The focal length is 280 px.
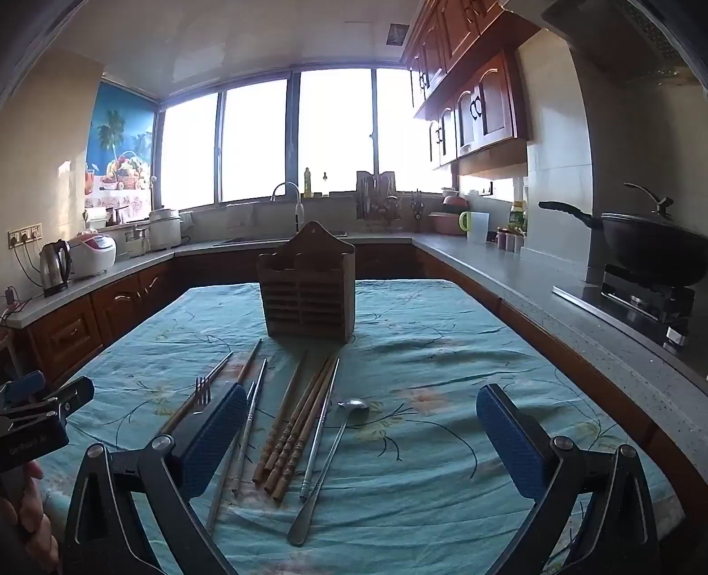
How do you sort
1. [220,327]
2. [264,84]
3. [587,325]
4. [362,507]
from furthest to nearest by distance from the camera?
[264,84] > [220,327] > [587,325] > [362,507]

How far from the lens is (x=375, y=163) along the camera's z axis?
2.009 meters

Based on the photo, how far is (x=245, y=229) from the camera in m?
1.926

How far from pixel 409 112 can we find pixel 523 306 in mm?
2071

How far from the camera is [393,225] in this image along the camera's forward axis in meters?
1.805

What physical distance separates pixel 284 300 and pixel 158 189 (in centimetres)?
246.2

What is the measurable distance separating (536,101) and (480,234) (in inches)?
30.02

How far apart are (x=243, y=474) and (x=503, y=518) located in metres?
0.212

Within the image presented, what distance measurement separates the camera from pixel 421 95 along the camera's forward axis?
1.468 metres

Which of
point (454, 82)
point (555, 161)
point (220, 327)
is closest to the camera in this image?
point (220, 327)

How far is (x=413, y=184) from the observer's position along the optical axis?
6.708ft

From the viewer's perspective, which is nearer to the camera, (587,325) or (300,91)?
(587,325)

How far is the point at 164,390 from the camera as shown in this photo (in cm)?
28.3

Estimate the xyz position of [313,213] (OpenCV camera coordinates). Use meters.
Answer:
(-0.285, -0.527, 1.894)

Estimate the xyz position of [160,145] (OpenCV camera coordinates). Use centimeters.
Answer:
(-180.6, -135.7, 184.6)

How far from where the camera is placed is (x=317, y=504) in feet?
0.517

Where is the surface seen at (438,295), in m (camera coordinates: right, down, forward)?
(0.202, 0.018, 0.637)

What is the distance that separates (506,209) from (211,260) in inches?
67.13

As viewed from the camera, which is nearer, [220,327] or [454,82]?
[220,327]

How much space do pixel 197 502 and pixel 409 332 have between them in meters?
0.391

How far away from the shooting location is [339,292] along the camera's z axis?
0.404 metres

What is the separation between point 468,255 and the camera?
89.9 cm

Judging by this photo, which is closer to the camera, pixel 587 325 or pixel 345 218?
pixel 587 325
